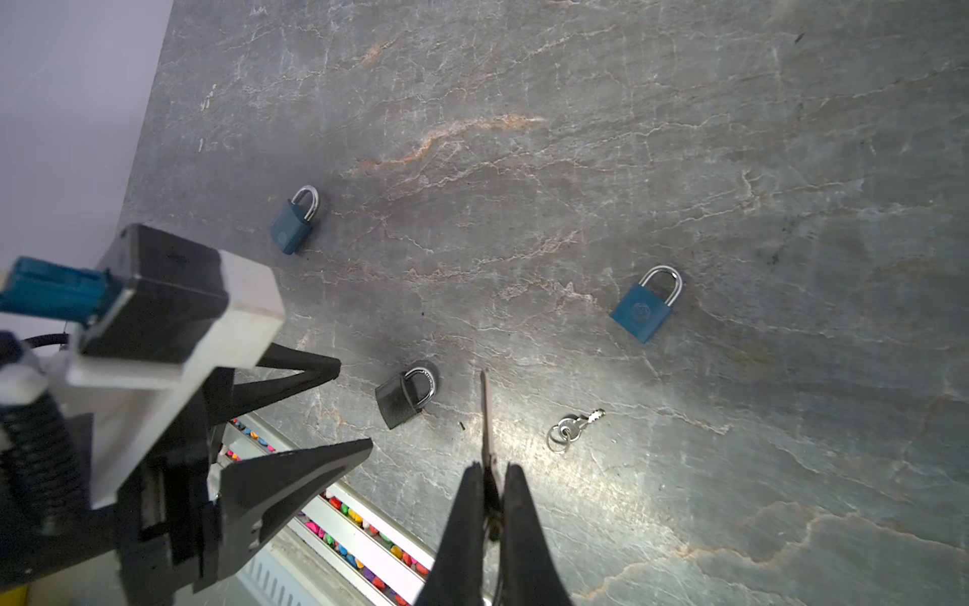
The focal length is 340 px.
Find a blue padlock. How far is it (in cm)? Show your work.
Position in the image: (641, 312)
Edge pixels: (627, 330), (674, 269)
Apparent size = √((674 − 627)² + (330 − 269)²) = 77 px
Physical size ≈ 4.3 cm
Depth = focal length × physical size / apparent size = 340 × 4.3 / 77 = 19.0 cm
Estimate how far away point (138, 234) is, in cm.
10.8
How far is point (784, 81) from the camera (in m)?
0.186
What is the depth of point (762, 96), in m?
0.190
